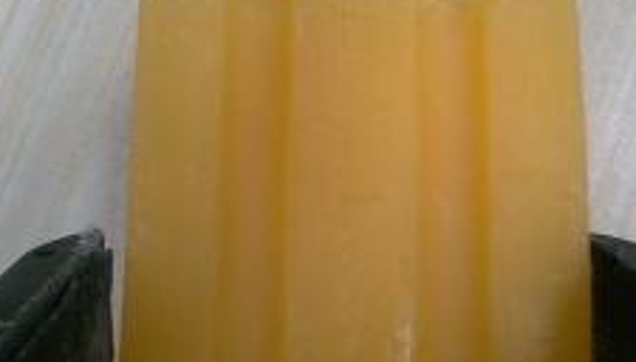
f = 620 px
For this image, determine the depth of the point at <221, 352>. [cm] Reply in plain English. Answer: The point at <221, 352> has a depth from the camera of 7.8 centimeters.
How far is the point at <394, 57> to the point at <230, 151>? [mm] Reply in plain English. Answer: A string stretched from the point at <394, 57> to the point at <230, 151> would measure 32 millimeters.
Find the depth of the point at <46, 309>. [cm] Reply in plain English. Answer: The distance from the camera to the point at <46, 309> is 7.2 centimeters.
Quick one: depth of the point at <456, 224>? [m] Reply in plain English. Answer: The camera sees the point at <456, 224> at a depth of 0.094 meters.
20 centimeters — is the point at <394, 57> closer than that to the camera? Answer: Yes.
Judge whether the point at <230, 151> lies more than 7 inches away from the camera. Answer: No.
